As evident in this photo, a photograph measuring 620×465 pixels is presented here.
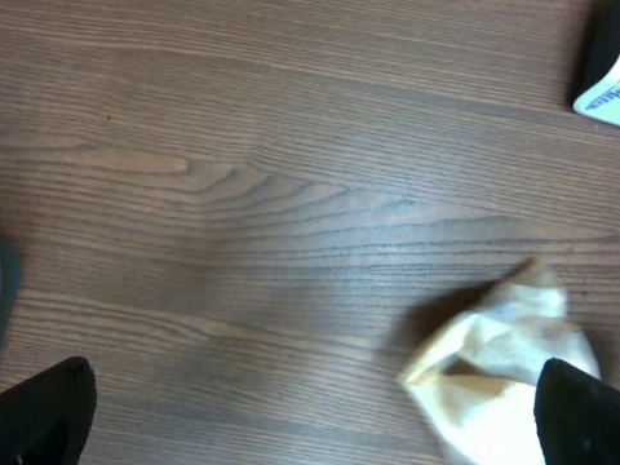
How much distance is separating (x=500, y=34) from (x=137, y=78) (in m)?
0.311

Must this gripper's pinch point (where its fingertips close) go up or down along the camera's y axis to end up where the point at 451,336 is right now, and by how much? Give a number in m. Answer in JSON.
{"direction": "down", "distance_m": 0.044}

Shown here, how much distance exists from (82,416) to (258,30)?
0.335 metres

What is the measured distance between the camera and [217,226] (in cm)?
34.0

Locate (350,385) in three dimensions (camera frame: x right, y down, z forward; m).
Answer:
(0.033, 0.123, 0.337)

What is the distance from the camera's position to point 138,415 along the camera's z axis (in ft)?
1.078

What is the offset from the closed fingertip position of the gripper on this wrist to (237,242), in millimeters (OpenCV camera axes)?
(-58, -26, 245)

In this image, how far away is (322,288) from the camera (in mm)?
340

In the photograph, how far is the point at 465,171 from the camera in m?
0.352

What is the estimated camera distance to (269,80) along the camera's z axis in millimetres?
349

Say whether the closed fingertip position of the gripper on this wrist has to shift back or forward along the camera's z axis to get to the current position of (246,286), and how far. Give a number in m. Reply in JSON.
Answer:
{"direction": "forward", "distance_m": 0.243}

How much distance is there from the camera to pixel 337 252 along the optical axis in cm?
34.3

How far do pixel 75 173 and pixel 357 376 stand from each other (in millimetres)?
280

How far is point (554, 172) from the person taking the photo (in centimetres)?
35.5

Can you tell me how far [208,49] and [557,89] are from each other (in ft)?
0.984

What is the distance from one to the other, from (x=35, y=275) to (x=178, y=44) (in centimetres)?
22.1

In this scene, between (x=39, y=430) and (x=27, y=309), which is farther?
(x=27, y=309)

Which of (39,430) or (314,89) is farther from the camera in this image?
(314,89)

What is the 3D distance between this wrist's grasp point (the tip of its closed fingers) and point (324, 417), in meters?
0.266

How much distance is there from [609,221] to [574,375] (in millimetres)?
342

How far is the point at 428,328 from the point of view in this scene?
34.2cm

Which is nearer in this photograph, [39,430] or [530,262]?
[39,430]

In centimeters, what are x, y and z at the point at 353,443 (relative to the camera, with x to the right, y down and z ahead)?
(3.5, 16.9, 33.4)

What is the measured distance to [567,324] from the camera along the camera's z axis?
1.131 ft

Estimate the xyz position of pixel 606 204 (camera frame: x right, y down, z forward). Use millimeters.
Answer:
(254, -24, 355)
